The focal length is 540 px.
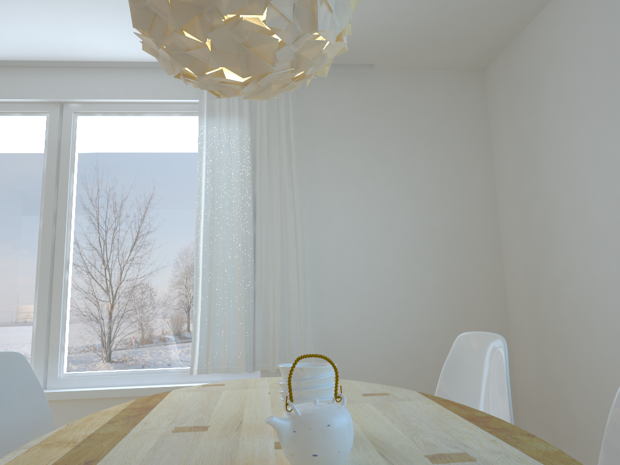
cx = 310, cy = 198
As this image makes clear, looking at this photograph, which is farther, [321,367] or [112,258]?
[112,258]

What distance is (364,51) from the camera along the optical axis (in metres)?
3.65

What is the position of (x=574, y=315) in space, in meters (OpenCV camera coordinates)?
(1.44, 0.63, 2.91)

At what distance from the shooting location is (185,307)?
3597 millimetres

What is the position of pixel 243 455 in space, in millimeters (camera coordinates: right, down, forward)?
(-140, 544, 1134)

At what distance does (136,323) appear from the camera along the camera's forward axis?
3.55m

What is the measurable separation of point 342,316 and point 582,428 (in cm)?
150

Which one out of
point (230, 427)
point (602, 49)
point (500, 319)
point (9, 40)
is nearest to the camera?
point (230, 427)

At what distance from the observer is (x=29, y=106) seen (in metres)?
3.73

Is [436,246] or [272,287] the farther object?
[436,246]

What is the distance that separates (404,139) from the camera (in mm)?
3863

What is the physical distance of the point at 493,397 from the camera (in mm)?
2033

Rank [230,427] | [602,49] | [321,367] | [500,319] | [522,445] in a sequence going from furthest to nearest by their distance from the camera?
1. [500,319]
2. [602,49]
3. [230,427]
4. [321,367]
5. [522,445]

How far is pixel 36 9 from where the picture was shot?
3016 mm

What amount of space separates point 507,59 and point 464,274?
1503 millimetres

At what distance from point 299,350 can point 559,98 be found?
85.8 inches

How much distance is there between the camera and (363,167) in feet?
12.5

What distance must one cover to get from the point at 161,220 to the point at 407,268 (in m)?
1.72

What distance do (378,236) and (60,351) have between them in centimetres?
222

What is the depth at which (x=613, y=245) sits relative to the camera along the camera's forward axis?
2.58 meters

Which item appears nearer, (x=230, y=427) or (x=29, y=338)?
(x=230, y=427)

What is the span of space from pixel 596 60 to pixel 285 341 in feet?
7.82

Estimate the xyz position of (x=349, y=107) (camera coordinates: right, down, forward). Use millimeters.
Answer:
(287, -659, 3873)
